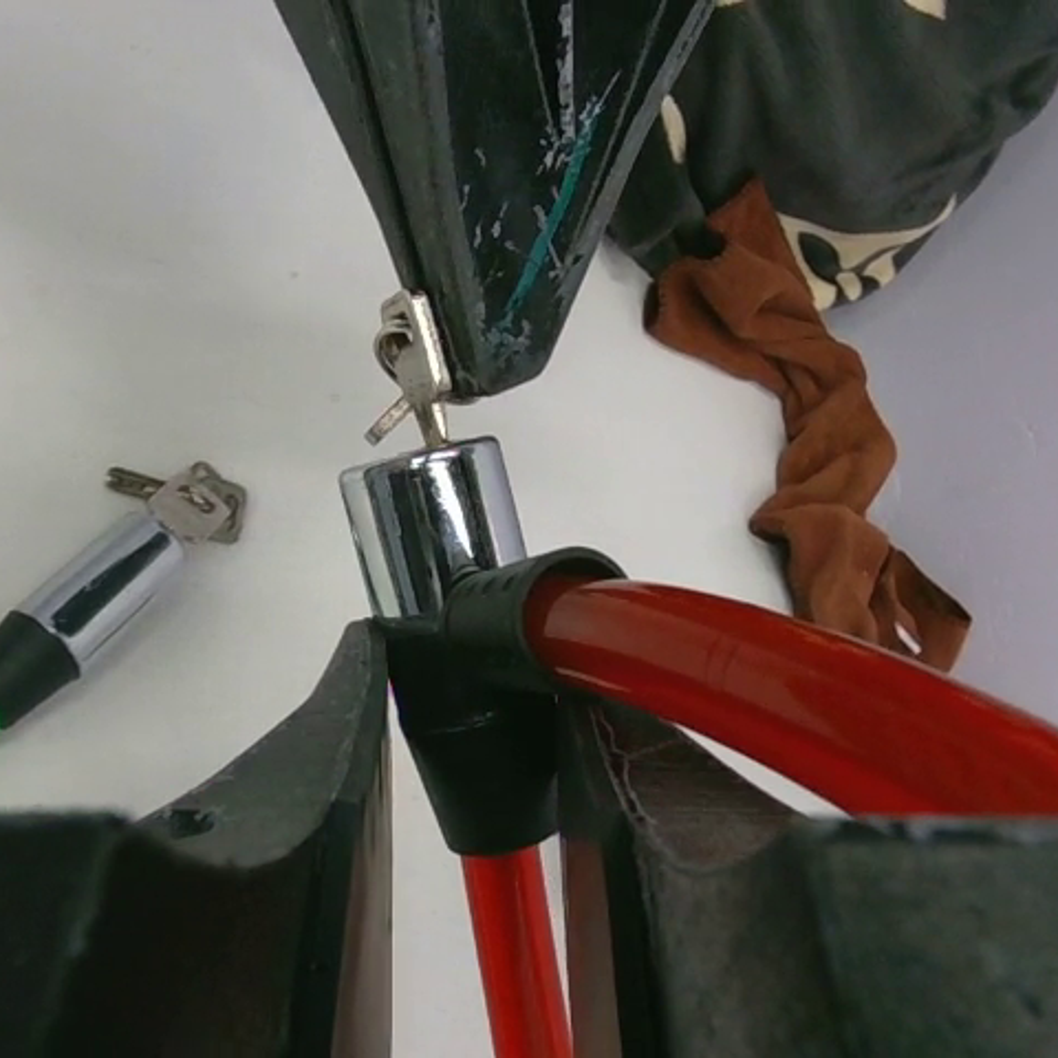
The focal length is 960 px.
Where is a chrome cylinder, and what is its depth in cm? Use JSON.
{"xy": [433, 512], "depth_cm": 13.4}
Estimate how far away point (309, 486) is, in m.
0.300
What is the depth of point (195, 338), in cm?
28.2
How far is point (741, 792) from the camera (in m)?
0.082
